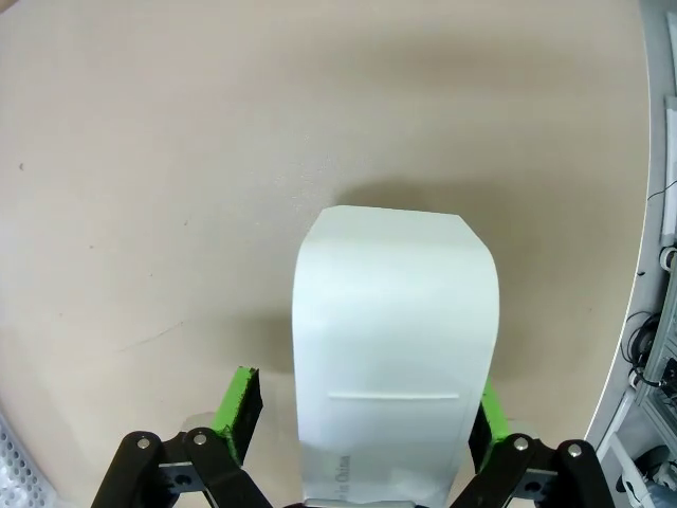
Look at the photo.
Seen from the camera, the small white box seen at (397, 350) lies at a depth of 8 cm.
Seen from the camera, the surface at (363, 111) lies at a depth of 13 cm.
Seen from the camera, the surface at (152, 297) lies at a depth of 17 cm.
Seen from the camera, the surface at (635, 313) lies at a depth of 106 cm.
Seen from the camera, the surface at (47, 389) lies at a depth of 20 cm.
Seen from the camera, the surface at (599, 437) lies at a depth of 127 cm.
